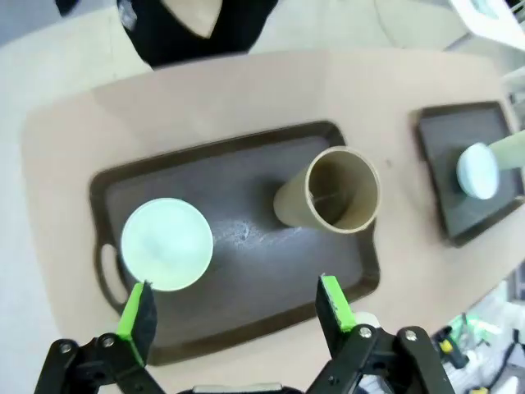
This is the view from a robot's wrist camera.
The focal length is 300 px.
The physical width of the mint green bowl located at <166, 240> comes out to 0.117 meters.
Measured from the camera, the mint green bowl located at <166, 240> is 0.370 meters away.
